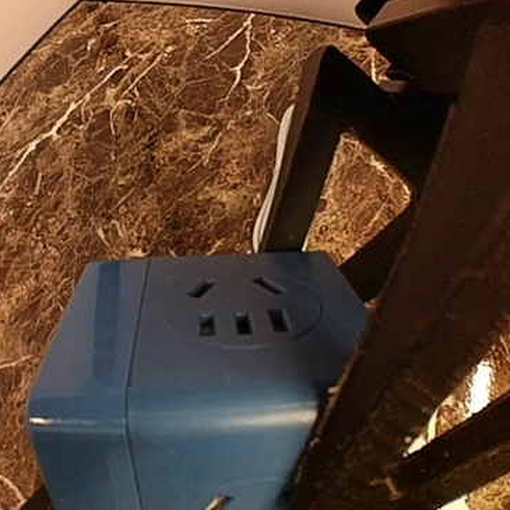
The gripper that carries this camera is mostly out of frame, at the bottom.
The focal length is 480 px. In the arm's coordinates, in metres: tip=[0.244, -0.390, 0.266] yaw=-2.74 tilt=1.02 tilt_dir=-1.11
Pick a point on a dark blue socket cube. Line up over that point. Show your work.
Dark blue socket cube: at (189, 370)
Spot straight below the gripper: (230, 486)
Gap right in the image ≈ -0.003 m
Gap up in the image ≈ 0.015 m
Image right, in the arm's axes = (cos(yaw), sin(yaw)) = (cos(-2.74), sin(-2.74)) = (-0.920, -0.391)
Image up, in the arm's axes = (-sin(yaw), cos(yaw)) = (0.391, -0.920)
Move = gap right · image right + gap up · image up = -0.003 · (-0.920, -0.391) + 0.015 · (0.391, -0.920) = (0.009, -0.013) m
Target = tip + move = (0.244, -0.390) + (0.009, -0.013) = (0.253, -0.403) m
Distance to move = √(0.009² + (-0.013)²) = 0.016 m
Lined up already (within 0.02 m)? 0.016 < 0.02, so yes
